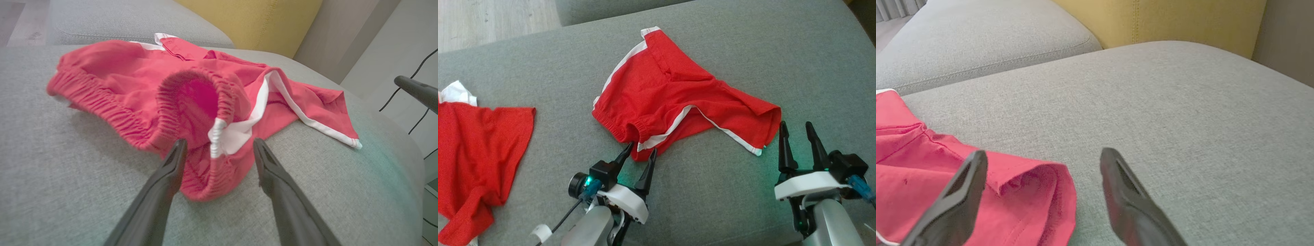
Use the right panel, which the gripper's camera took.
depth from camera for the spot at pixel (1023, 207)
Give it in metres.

0.176 metres

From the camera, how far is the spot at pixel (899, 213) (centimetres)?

15.7 centimetres

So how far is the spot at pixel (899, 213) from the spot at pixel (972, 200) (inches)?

4.5 inches

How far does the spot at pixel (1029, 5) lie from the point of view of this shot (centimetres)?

82.1 centimetres

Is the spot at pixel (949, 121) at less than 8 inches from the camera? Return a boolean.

false

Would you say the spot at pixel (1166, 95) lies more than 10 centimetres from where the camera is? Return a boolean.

true

